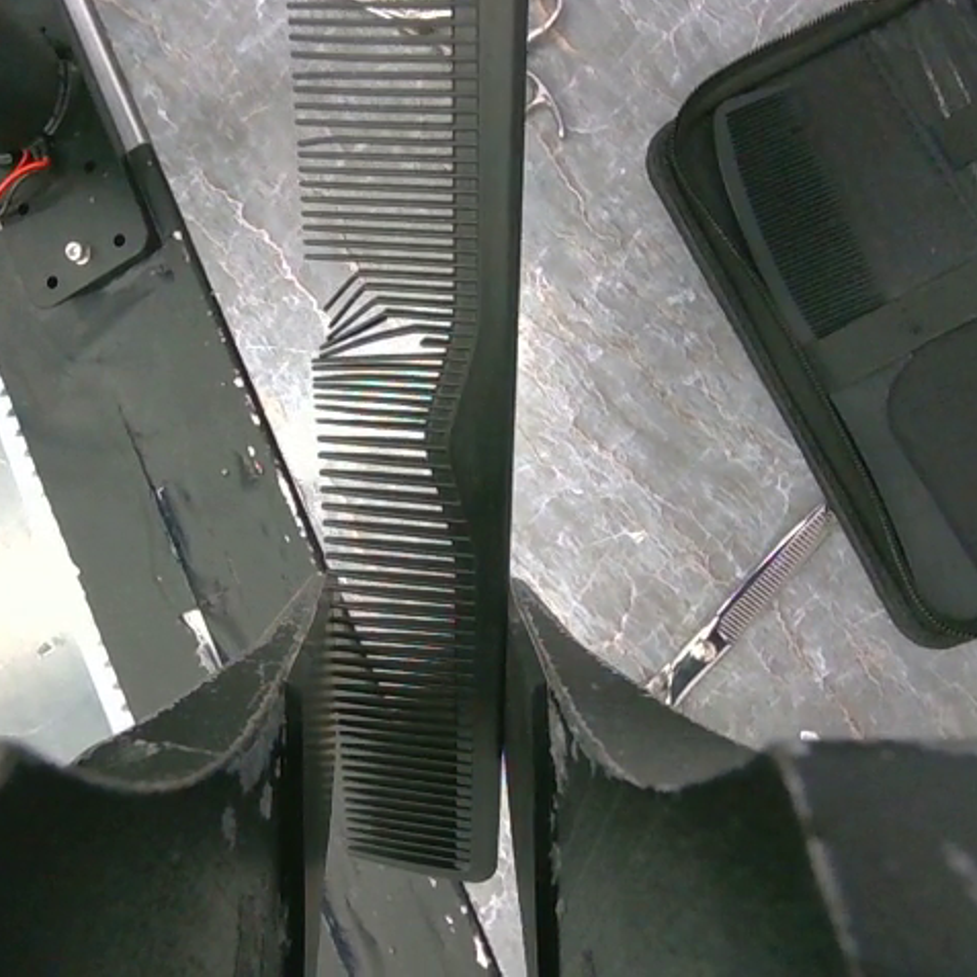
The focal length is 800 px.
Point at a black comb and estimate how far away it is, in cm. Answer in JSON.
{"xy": [406, 107], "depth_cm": 9.9}
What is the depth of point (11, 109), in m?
0.342
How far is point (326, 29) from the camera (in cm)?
10.0
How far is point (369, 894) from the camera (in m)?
0.340
